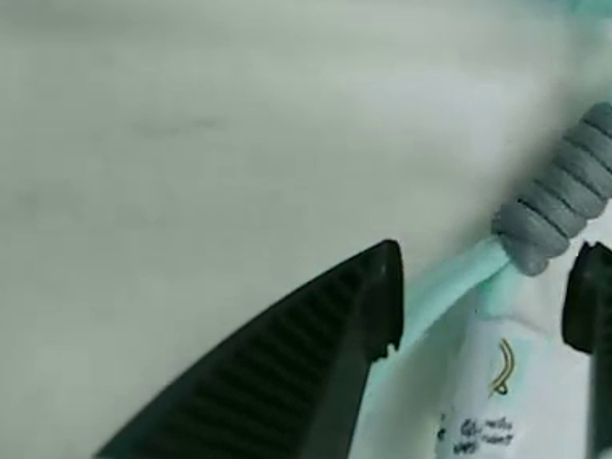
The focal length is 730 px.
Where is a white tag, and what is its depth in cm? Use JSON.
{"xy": [482, 401], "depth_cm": 15.3}
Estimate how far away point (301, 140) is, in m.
0.162
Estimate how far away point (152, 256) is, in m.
0.162
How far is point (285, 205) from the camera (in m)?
0.162
